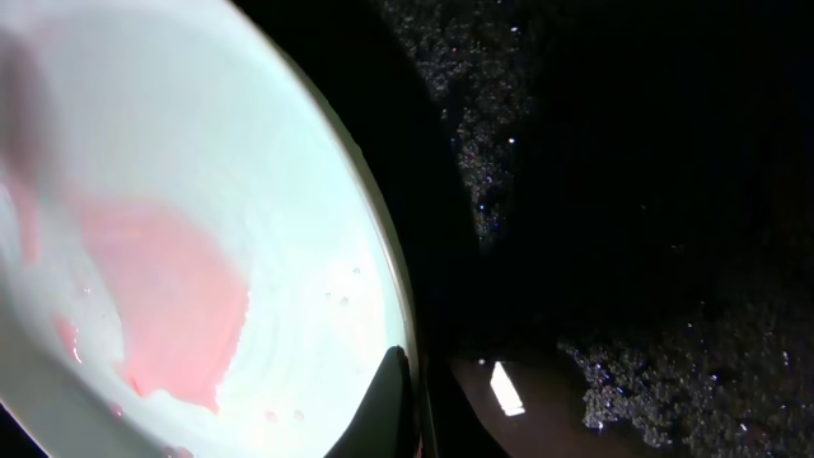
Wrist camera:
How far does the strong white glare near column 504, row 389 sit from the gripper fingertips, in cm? 2.5
